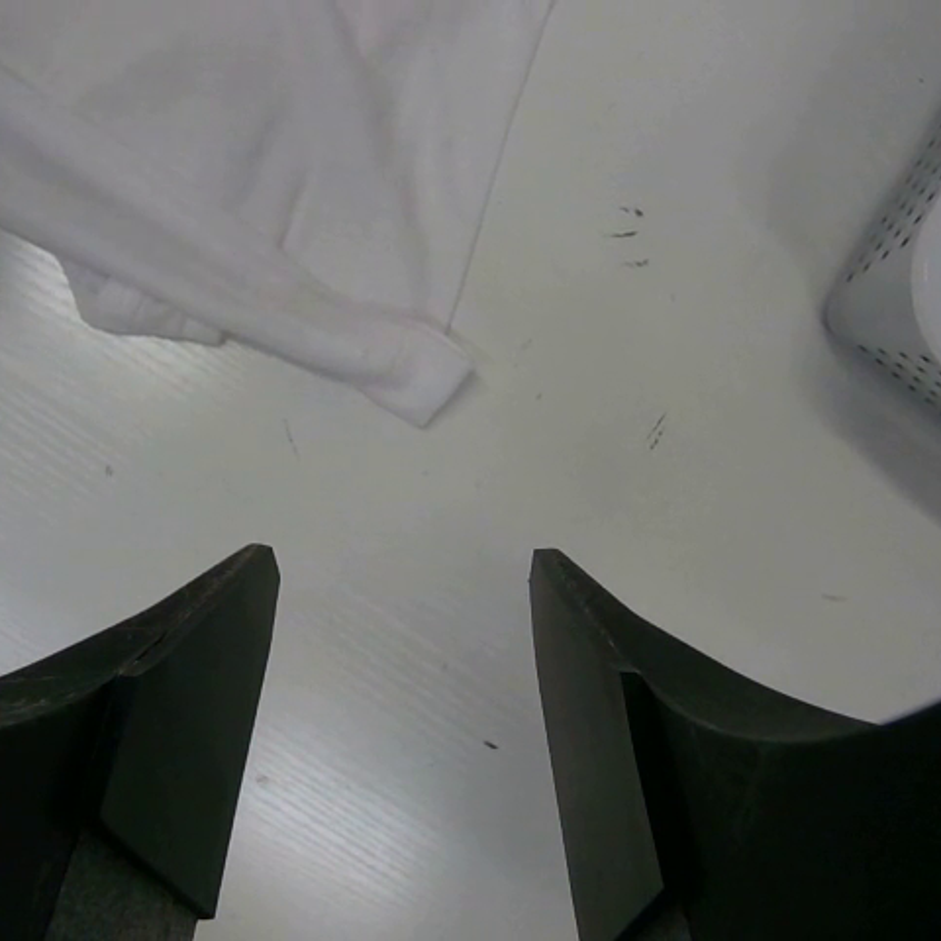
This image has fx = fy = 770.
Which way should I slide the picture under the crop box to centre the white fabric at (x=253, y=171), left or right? right
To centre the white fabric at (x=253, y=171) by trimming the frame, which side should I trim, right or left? right
